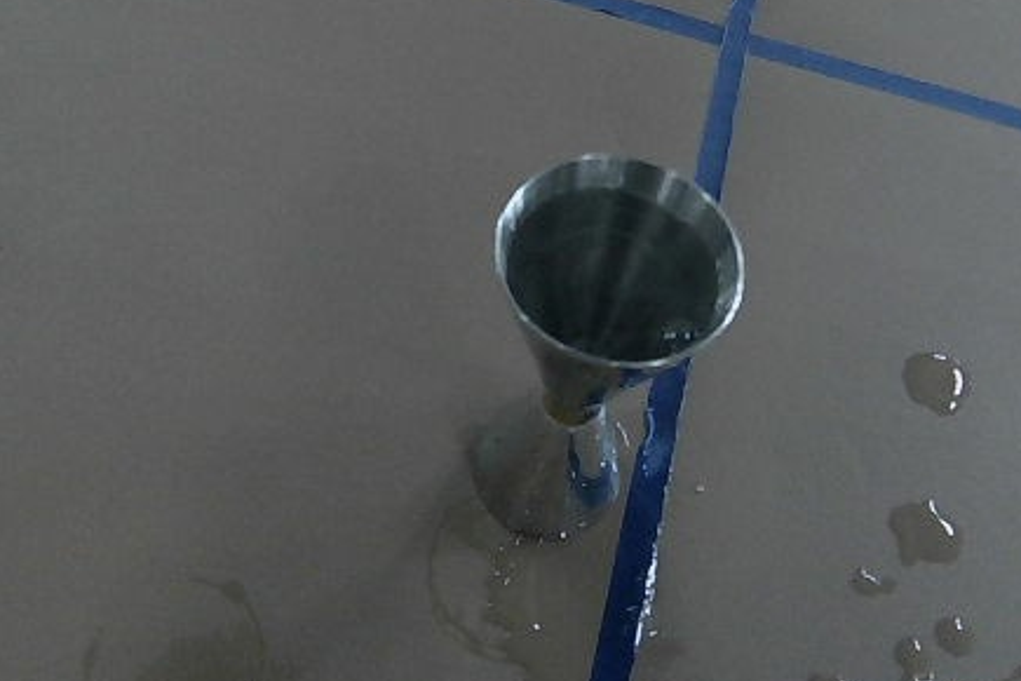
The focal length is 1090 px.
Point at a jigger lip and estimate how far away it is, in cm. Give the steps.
Pixel: (590, 172)
Opposite edges: (496, 263), (742, 263)
Size in pixels = 742 − 496 = 246 px
Physical size ≈ 4.8 cm
Depth = focal length × physical size / size in pixels = 1090 × 4.8 / 246 = 21.3 cm
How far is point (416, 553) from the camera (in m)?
0.288
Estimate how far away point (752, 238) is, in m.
0.356
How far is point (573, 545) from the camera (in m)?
0.296
